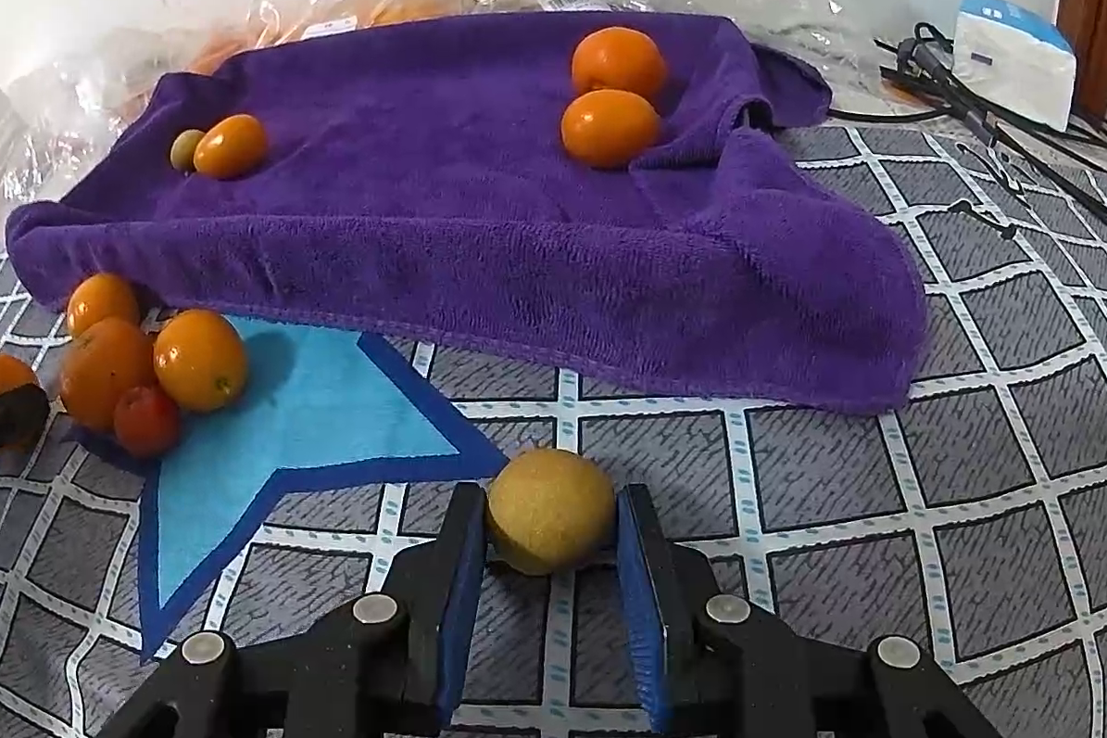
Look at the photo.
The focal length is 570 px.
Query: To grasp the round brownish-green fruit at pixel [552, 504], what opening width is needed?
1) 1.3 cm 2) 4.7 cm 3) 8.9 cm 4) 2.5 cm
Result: 4) 2.5 cm
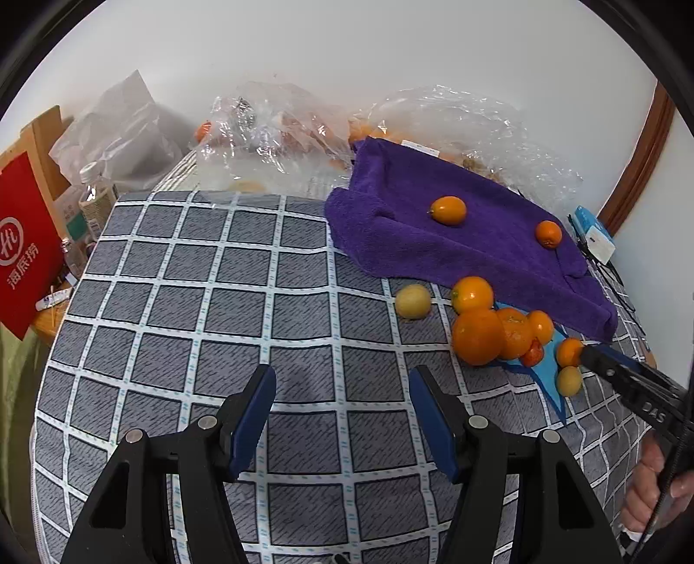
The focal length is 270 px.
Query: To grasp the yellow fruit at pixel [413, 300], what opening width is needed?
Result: 2.4 cm
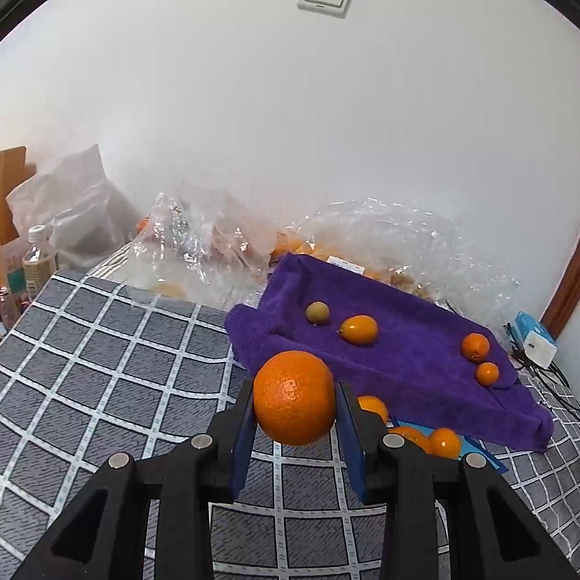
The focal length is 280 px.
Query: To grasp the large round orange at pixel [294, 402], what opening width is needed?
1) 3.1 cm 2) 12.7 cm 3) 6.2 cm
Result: 1) 3.1 cm
